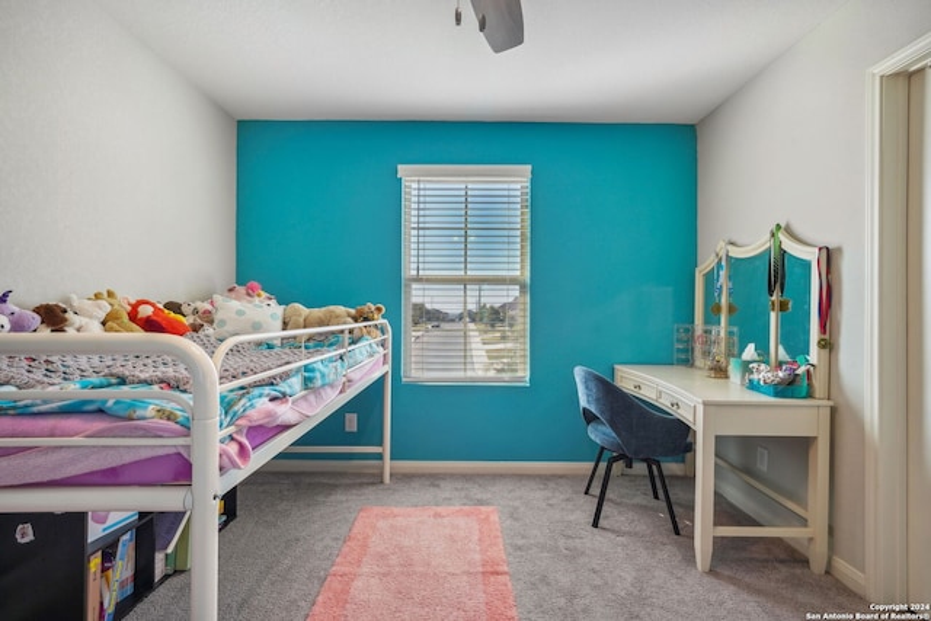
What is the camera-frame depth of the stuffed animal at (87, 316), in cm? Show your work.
Edge pixels: (70, 309), (110, 309)
Actual size across the line of sight ≈ 14.0 cm
Apparent size = 110 − 70 = 40 px
Focal length ≈ 500 px
Depth = focal length × actual size ÷ apparent size = 500 × 14.0 ÷ 40 = 175.0 cm
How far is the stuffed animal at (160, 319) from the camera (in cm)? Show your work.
Edge pixels: (130, 304), (188, 333)
Actual size across the line of sight ≈ 25.0 cm
Apparent size = √((188 − 130)² + (333 − 304)²) = 65 px
Depth = focal length × actual size ÷ apparent size = 500 × 25.0 ÷ 65 = 192.3 cm
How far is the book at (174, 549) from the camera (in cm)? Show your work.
Edge pixels: (184, 513), (185, 571)
Actual size across the line of sight ≈ 21.2 cm
Apparent size = √((185 − 184)² + (571 − 513)²) = 58 px
Depth = focal length × actual size ÷ apparent size = 500 × 21.2 ÷ 58 = 182.8 cm
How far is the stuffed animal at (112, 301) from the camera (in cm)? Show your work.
Edge pixels: (93, 292), (129, 309)
Actual size across the line of sight ≈ 14.9 cm
Apparent size = √((129 − 93)² + (309 − 292)²) = 40 px
Depth = focal length × actual size ÷ apparent size = 500 × 14.9 ÷ 40 = 186.2 cm
